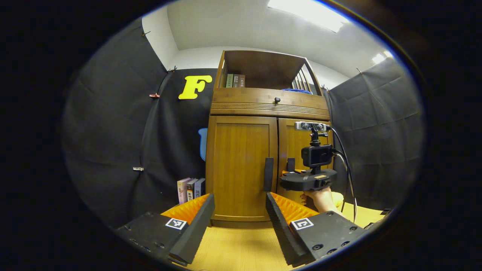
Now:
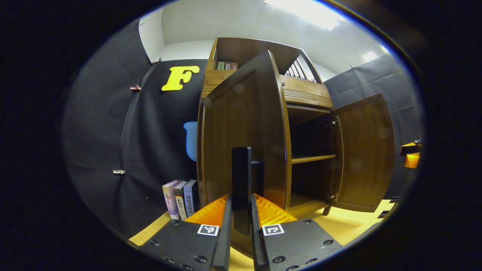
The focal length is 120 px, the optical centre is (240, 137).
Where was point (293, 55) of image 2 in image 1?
[298, 64]
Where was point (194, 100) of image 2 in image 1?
[208, 108]
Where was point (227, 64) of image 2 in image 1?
[235, 76]
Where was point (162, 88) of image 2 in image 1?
[179, 96]
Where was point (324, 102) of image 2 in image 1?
[320, 114]
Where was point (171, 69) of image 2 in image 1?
[186, 78]
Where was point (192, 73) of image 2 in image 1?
[206, 83]
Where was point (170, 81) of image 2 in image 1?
[186, 90]
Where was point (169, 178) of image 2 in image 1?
[183, 175]
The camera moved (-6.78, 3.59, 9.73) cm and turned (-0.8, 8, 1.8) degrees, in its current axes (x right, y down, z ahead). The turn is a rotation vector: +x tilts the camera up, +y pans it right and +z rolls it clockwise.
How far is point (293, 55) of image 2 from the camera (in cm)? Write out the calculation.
In image 1: (298, 64)
Lens distortion: too large to triangulate
Estimated depth ≈ 62.5 cm
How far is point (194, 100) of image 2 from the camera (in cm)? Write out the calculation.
In image 1: (208, 108)
Lens distortion: too large to triangulate
Estimated depth ≈ 82.7 cm
